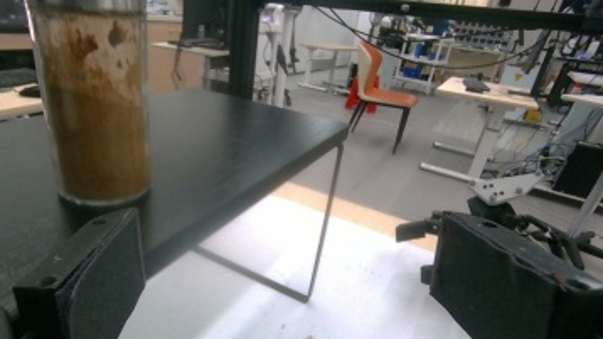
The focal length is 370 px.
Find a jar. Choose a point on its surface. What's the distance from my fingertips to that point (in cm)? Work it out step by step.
Where the fingertips would meet: pixel (280, 227), depth ~ 11.4 cm
Jar: pixel (95, 102), depth ~ 15.4 cm
Ahead = object depth - fingertip depth = 15.4 - 11.4 = 4.0 cm
Right of the fingertips ~ -7.5 cm
Down from the fingertips ~ -5.0 cm
Distance = sqrt(ahead**2 + right**2 + down**2) = sqrt(4.0**2 + (-7.5)**2 + (-5.0)**2) = 9.9 cm
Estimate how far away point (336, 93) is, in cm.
493.9
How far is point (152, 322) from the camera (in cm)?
39.6
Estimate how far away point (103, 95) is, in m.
0.154
